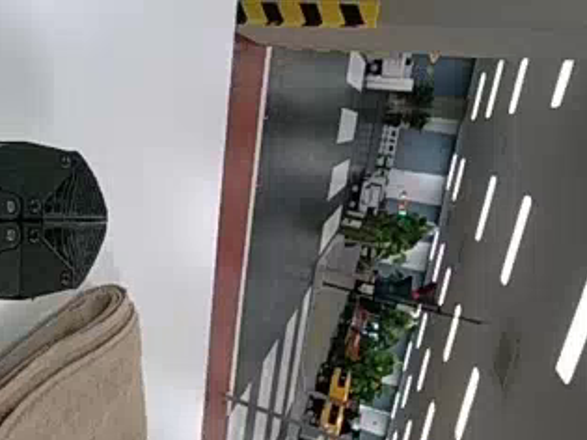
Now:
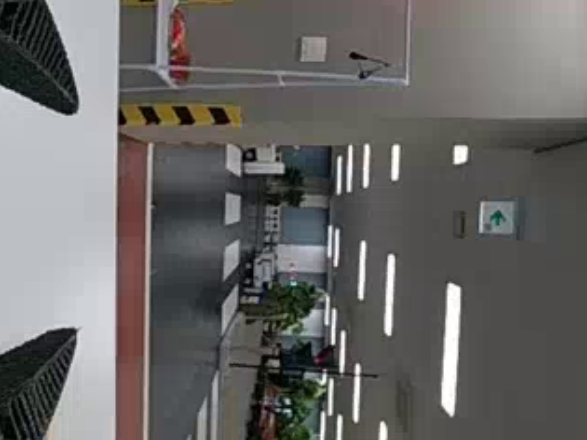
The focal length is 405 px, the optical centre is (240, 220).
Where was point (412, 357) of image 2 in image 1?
[529, 312]
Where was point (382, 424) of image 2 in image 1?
[475, 370]
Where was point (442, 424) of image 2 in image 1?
[551, 388]
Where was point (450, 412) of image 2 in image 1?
[565, 380]
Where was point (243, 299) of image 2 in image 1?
[344, 221]
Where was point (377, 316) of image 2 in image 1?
[494, 261]
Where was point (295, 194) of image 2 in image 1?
[419, 116]
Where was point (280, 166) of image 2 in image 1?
[408, 82]
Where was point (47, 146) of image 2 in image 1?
[144, 31]
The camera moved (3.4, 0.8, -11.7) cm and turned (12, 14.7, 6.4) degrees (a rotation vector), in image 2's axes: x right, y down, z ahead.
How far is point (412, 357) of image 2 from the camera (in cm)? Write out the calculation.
In image 1: (529, 312)
Lens distortion: small
With the camera's turn undone = (529, 312) rotated by (-12, -14.7, -6.4) degrees = (417, 362)
Parallax in x = 417 − 412 = 5 px, too small to triangulate
Estimated depth ≈ 518.3 cm
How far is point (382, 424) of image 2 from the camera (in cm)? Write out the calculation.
In image 1: (475, 370)
Lens distortion: small
With the camera's turn undone = (475, 370) rotated by (-12, -14.7, -6.4) degrees = (385, 429)
Parallax in y = 429 − 424 = 5 px, too small to triangulate
Estimated depth ≈ 644.9 cm
